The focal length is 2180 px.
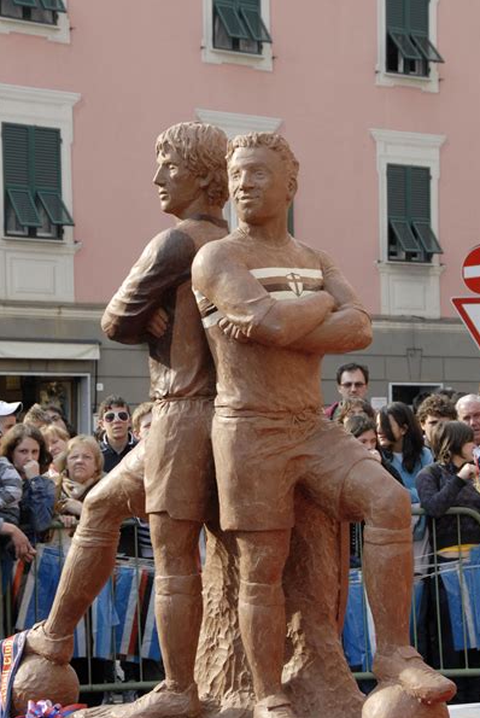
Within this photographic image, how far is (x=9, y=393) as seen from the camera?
95.8 ft

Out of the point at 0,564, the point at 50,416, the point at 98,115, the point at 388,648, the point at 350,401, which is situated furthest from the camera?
the point at 98,115

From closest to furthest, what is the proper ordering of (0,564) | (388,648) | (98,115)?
(388,648)
(0,564)
(98,115)

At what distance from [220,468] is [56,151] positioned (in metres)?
23.2

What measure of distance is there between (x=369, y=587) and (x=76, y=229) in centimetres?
2351

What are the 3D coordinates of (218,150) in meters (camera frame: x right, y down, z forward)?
(-0.07, -0.74, 7.71)

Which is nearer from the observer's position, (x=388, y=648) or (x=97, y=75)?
(x=388, y=648)

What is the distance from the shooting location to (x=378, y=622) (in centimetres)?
707

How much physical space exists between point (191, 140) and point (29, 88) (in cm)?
2226

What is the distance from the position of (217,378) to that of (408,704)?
4.35 ft

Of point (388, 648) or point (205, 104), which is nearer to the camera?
point (388, 648)

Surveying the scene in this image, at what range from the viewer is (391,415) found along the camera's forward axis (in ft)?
42.8

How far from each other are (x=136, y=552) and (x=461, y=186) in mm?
24964

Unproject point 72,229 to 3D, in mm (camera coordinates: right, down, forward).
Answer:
(-2317, -1790, 30234)

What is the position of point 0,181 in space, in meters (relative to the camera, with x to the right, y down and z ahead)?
(-3.23, -2.39, 29.38)

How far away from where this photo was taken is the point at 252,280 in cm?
711

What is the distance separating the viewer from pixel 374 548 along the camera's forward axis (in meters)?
7.03

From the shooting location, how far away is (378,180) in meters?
34.2

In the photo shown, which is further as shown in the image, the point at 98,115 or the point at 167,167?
the point at 98,115

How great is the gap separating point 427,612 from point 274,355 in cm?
487

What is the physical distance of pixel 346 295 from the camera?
741cm

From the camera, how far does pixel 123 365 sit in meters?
30.5

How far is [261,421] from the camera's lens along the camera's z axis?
7.13 meters
